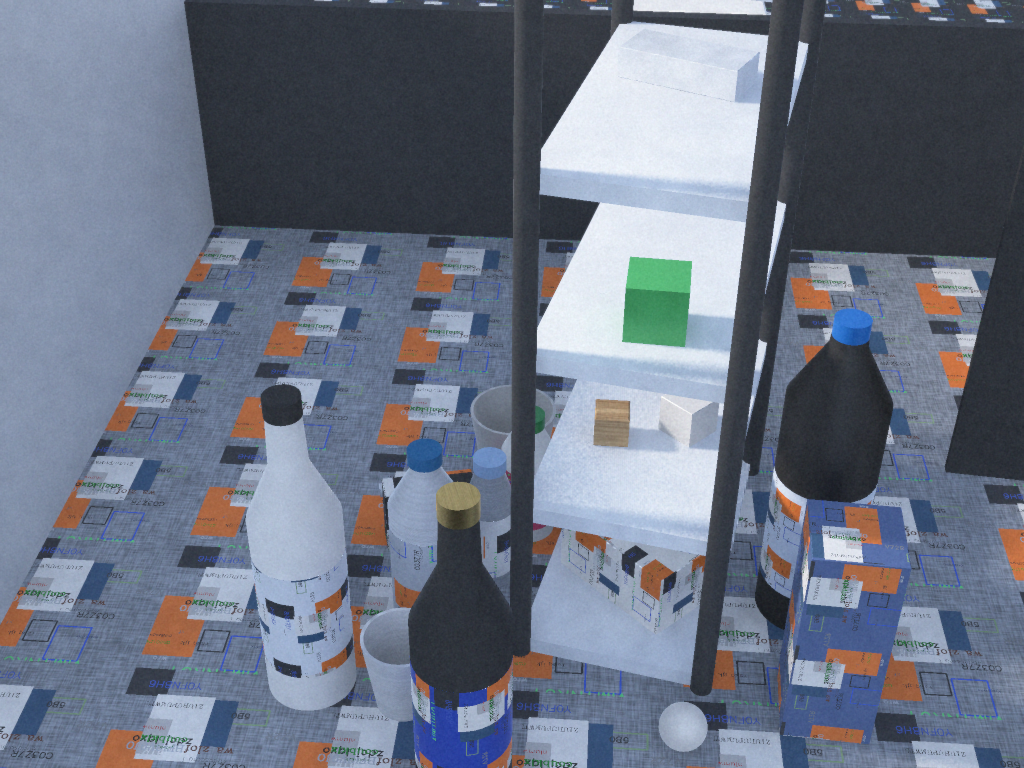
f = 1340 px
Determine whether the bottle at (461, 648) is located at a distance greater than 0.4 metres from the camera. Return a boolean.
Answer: True
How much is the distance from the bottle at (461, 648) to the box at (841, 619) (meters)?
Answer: 0.306
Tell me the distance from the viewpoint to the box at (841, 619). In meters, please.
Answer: 1.034
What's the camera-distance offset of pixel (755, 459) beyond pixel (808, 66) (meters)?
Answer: 0.245
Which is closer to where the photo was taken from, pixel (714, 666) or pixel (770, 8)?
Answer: pixel (714, 666)
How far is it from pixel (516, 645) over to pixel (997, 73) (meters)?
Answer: 0.961
